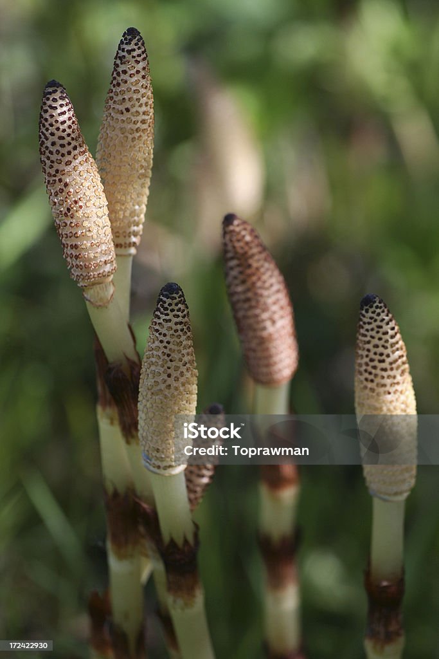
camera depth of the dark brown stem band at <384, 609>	0.355 m.
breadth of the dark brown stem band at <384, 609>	0.009 m.
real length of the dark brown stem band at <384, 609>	0.018 m.
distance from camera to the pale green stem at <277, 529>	0.398 m.
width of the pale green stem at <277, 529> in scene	0.010 m.
